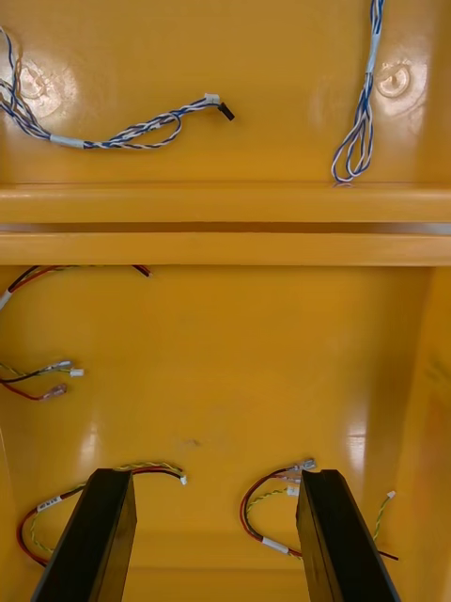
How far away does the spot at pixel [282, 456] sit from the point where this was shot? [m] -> ~0.279 m
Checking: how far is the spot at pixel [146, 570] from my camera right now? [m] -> ~0.308 m
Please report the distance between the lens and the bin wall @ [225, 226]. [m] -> ~0.172 m
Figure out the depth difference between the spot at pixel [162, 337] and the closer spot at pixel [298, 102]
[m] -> ~0.039 m
